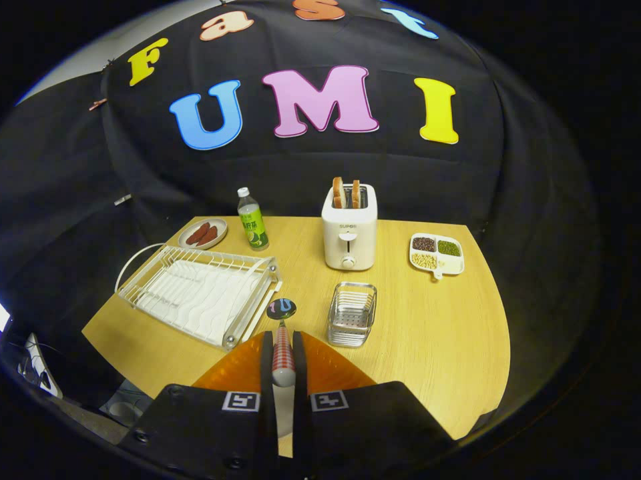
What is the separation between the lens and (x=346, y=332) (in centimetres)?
32.3

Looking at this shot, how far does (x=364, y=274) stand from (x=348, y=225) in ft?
0.50

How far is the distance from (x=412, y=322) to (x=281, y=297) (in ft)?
0.95

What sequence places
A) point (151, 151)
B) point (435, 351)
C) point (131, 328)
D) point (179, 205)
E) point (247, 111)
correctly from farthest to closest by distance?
1. point (179, 205)
2. point (151, 151)
3. point (247, 111)
4. point (131, 328)
5. point (435, 351)

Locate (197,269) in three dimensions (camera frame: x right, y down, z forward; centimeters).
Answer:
(-34.5, 9.4, 54.7)

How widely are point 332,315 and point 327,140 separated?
606mm

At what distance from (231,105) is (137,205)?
0.76m

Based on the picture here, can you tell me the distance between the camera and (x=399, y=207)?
2.605 ft

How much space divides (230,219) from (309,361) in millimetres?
817

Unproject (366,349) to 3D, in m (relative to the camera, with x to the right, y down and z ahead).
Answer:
(0.090, 0.221, 0.343)

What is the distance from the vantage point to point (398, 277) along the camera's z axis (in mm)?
494

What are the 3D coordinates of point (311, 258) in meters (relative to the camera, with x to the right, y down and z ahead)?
(-0.023, 0.056, 0.582)

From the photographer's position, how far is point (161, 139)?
0.66 metres

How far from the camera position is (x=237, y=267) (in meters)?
0.55

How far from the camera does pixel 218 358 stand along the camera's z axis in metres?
0.33

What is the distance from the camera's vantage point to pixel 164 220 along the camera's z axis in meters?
0.96

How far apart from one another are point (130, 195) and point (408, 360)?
4.341ft

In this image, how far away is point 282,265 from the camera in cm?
56.4

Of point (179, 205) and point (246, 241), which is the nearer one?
point (246, 241)

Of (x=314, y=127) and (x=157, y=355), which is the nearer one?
(x=157, y=355)

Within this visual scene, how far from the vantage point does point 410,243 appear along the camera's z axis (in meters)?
0.57

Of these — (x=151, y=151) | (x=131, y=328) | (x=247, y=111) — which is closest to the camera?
(x=131, y=328)
